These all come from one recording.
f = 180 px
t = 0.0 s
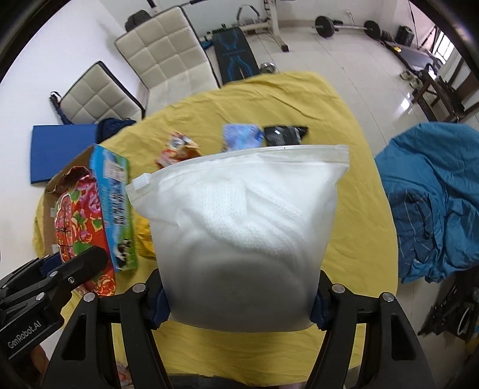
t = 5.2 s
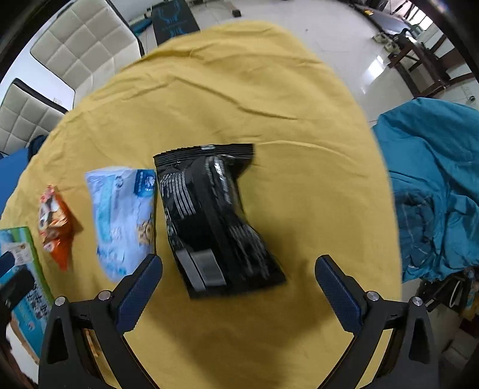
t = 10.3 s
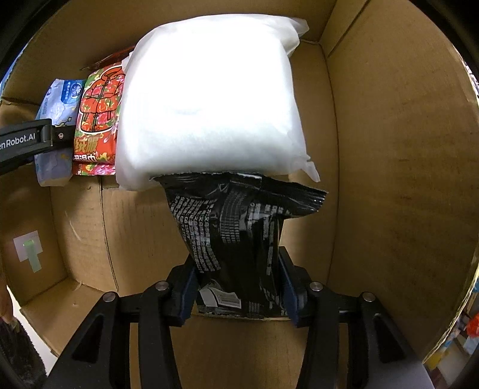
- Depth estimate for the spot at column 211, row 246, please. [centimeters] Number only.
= 8.1
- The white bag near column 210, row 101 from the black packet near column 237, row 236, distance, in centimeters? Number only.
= 5.5
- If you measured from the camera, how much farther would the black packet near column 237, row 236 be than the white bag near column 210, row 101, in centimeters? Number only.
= 2.2
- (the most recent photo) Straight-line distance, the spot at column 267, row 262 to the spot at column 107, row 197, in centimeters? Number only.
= 13.4
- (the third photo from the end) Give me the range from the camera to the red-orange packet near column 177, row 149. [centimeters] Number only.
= 31.8
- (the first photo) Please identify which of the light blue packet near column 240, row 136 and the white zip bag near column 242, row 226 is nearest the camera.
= white zip bag
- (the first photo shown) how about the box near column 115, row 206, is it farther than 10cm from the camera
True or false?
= true
